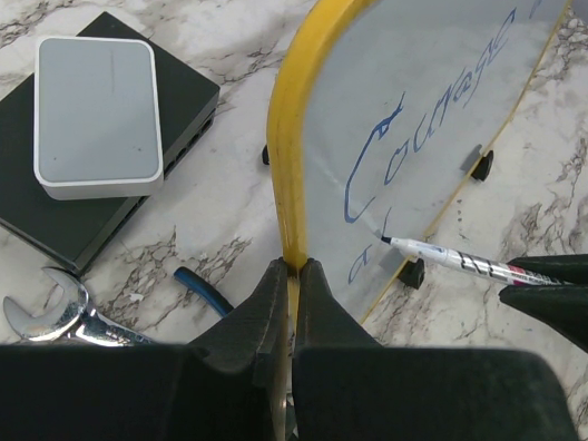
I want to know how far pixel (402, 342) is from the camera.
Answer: 353 millimeters
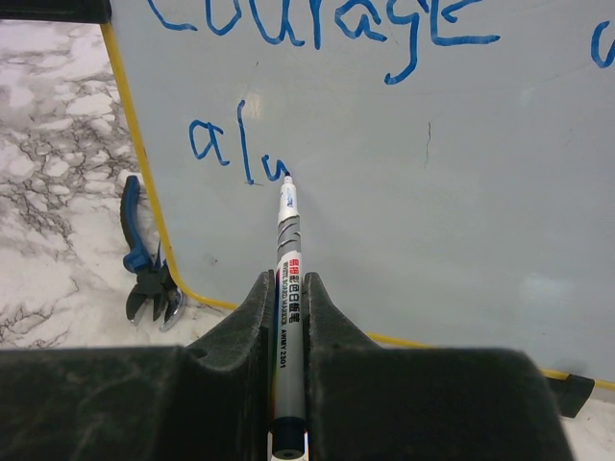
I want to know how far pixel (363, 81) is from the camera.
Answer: 159 millimeters
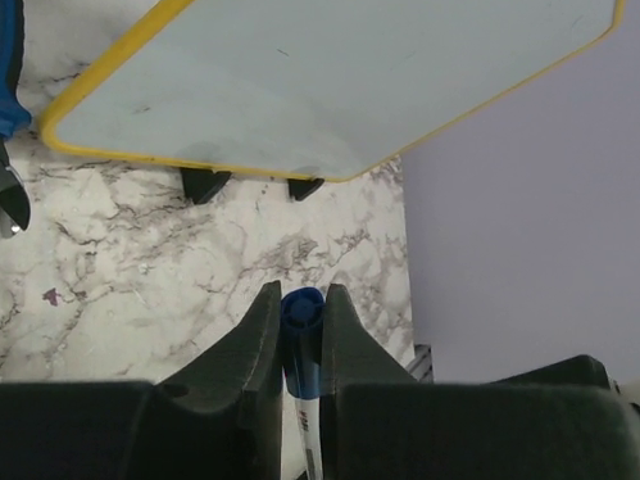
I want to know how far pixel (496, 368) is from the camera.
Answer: 766 millimeters
